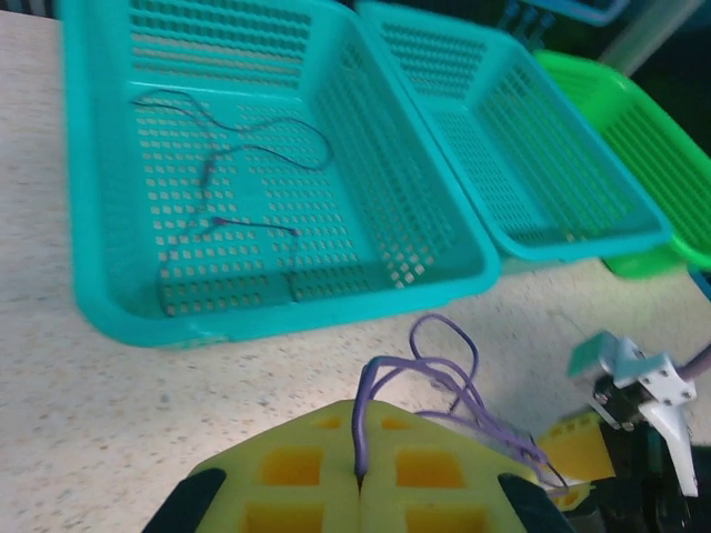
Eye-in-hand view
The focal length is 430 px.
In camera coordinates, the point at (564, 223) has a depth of 53 cm.
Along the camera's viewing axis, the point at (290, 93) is 48 cm out.
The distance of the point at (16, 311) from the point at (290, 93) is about 34 cm.
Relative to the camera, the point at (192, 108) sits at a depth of 42 cm.
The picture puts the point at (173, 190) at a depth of 36 cm.
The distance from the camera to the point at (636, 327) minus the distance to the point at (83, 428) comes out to 25 cm.
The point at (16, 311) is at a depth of 27 cm.
